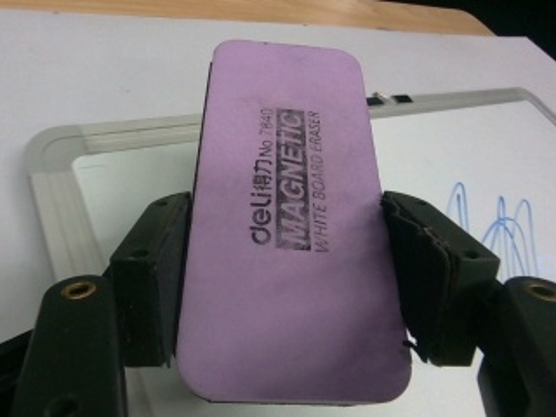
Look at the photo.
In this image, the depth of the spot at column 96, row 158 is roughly 16.3cm.
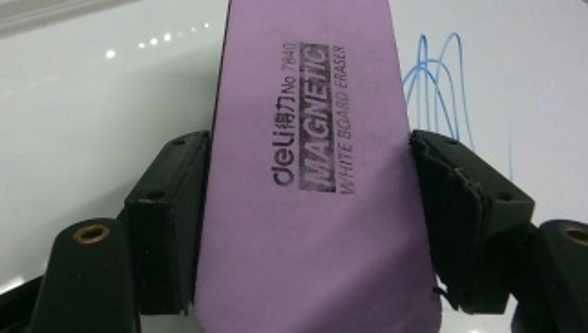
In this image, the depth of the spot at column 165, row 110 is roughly 15.2cm.
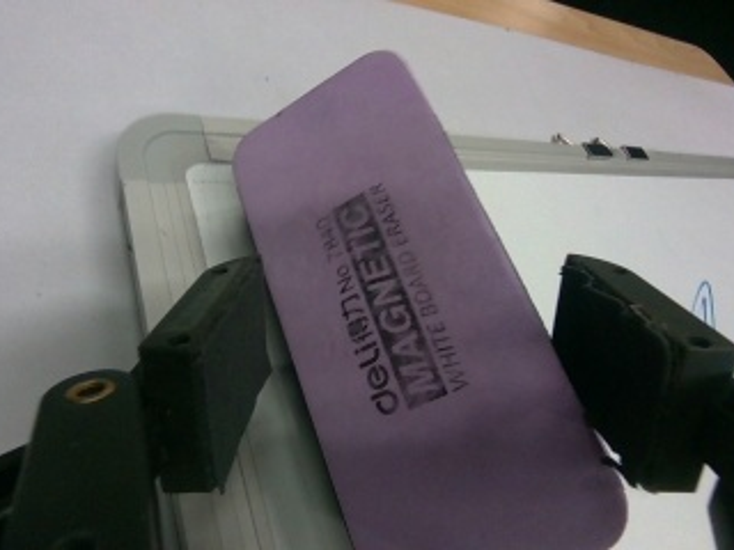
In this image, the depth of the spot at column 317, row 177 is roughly 10.2cm.
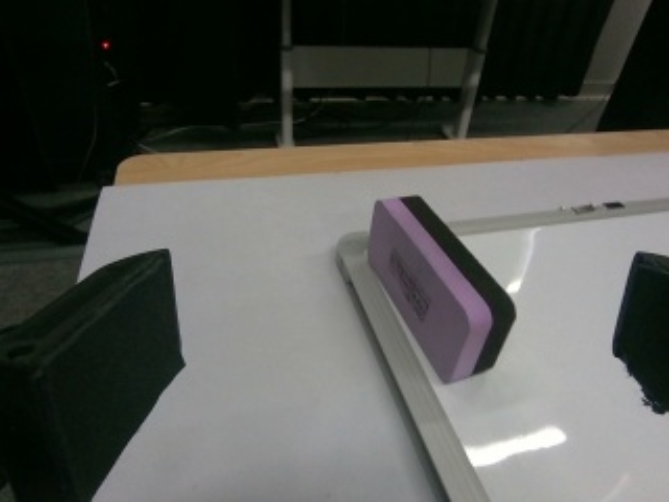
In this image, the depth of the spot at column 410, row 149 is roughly 51.4cm.
